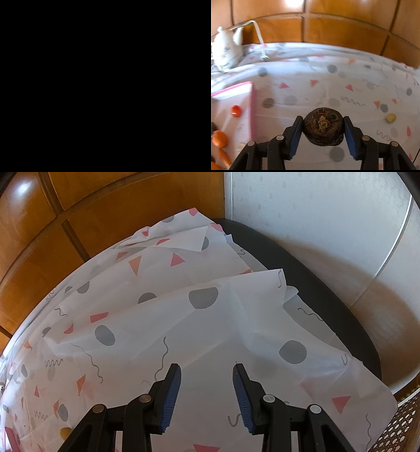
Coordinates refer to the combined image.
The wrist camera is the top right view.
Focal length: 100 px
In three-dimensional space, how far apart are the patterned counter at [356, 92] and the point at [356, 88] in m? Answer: 0.018
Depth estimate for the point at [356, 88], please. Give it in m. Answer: 0.286
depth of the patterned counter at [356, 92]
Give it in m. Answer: 0.274
